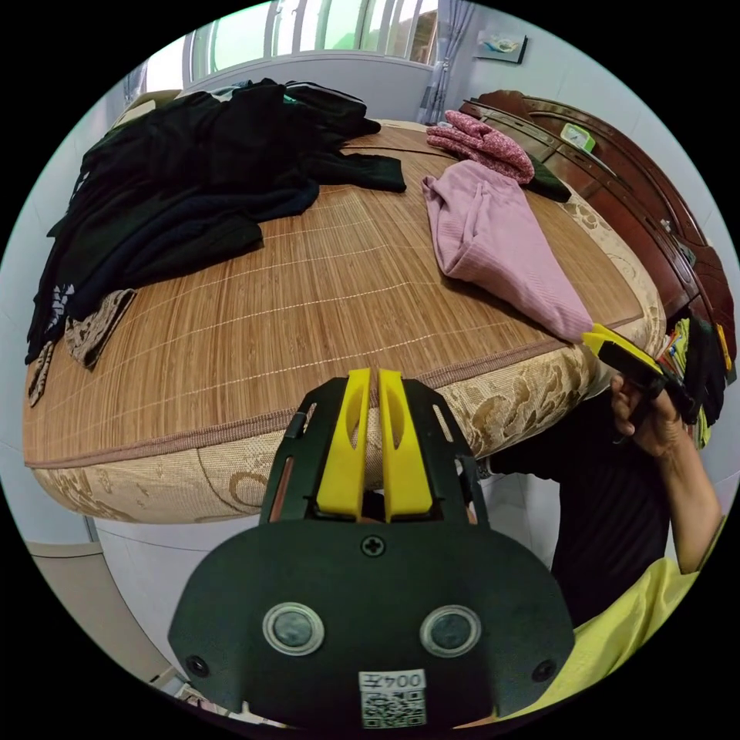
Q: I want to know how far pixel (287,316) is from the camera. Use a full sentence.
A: Pixel (287,316) is at a depth of 26.2 cm.
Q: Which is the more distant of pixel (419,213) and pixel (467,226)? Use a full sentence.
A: Comparing pixel (419,213) with pixel (467,226), the object at greater depth is pixel (419,213).
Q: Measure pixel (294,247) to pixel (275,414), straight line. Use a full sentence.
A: The straight-line distance between pixel (294,247) and pixel (275,414) is 27.6 cm.
